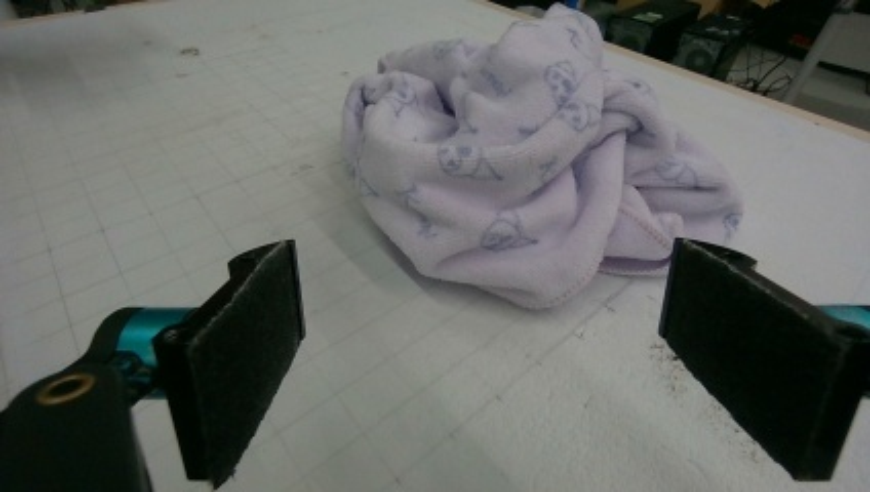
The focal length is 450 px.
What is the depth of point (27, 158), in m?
0.278
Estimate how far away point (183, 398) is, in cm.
6.2
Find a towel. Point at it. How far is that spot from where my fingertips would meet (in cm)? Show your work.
Where the fingertips would meet: at (469, 271), depth ≈ 11.2 cm
Towel: at (513, 154), depth ≈ 17.6 cm
Ahead = object depth − fingertip depth = 17.6 − 11.2 = 6.4 cm
Right of the fingertips ≈ 2.3 cm
Down from the fingertips ≈ -4.2 cm
Total distance = √(ahead² + right² + down²) = √(6.4² + 2.3² + (-4.2)²) = 8.0 cm
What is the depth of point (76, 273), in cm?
20.9
